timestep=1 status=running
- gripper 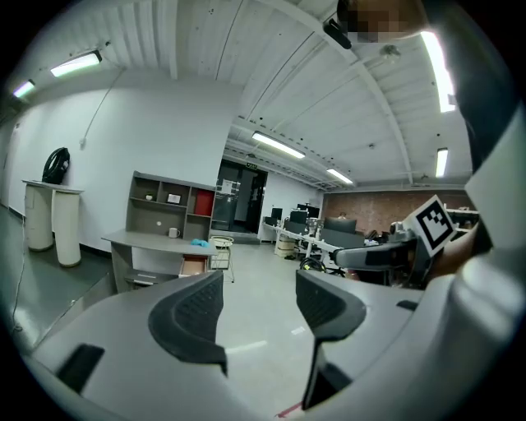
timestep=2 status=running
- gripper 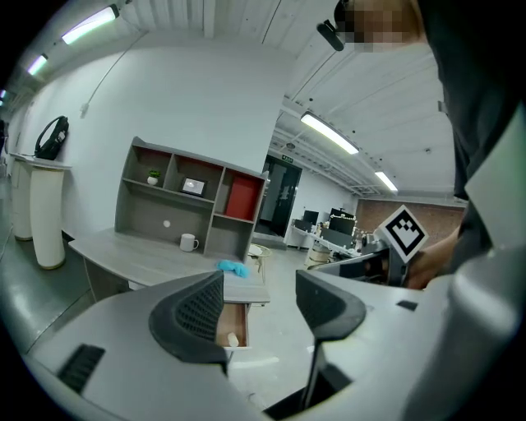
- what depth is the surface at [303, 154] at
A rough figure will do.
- ~11 ft
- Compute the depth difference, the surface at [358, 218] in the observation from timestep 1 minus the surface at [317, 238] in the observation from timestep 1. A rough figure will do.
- ~6 ft
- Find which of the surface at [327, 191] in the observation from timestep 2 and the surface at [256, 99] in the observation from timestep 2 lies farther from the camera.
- The surface at [327, 191] in the observation from timestep 2
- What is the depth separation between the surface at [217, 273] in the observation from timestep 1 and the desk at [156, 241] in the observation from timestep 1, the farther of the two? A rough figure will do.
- ~3 ft
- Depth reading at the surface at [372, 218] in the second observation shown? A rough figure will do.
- ~12 ft
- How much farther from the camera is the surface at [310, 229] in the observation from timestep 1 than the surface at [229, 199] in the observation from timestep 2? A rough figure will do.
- 6 ft
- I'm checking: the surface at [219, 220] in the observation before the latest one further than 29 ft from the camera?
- No
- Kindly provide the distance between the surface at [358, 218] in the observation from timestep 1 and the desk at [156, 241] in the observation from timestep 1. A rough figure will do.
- ~18 ft
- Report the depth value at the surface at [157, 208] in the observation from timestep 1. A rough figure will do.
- ~4 ft
